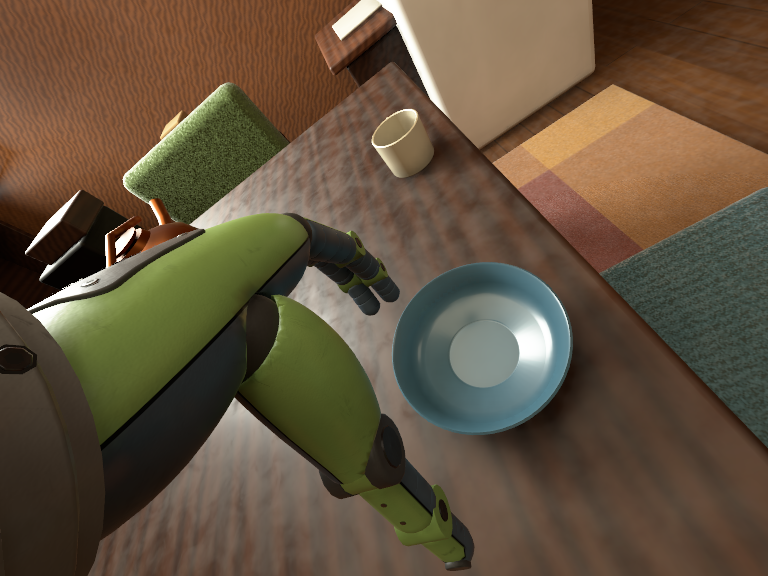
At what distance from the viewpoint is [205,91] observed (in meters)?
1.816

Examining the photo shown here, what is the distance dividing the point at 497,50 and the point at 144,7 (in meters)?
1.615

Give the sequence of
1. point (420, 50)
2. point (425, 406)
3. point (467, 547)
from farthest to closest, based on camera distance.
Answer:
point (420, 50) > point (425, 406) > point (467, 547)

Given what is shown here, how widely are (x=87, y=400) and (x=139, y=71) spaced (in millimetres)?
2326

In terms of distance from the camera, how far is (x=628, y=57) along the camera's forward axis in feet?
4.844

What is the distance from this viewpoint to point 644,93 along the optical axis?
1.340 meters

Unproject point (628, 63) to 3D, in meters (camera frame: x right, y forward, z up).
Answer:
(1.080, 1.460, 0.991)

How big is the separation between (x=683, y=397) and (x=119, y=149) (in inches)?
101.61

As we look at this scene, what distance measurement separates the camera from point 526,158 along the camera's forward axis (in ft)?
4.826

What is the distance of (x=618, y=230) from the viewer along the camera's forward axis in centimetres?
110.7

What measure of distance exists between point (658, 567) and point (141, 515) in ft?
2.198

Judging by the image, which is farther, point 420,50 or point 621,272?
point 420,50

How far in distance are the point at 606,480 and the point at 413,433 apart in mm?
177

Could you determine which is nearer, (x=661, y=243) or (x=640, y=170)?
(x=661, y=243)

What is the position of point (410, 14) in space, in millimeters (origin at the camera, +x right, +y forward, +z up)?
(96, 1196, 989)

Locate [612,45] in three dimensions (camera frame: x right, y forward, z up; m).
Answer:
(1.081, 1.563, 1.147)

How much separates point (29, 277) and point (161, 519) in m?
2.646

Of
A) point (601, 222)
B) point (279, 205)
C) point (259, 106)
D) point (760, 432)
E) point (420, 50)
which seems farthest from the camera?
point (259, 106)

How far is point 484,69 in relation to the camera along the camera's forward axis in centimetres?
139.3

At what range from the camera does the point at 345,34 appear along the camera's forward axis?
1389mm

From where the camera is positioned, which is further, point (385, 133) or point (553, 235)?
point (385, 133)

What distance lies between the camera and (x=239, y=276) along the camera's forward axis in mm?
78

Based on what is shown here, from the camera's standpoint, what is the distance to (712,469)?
9.43 inches
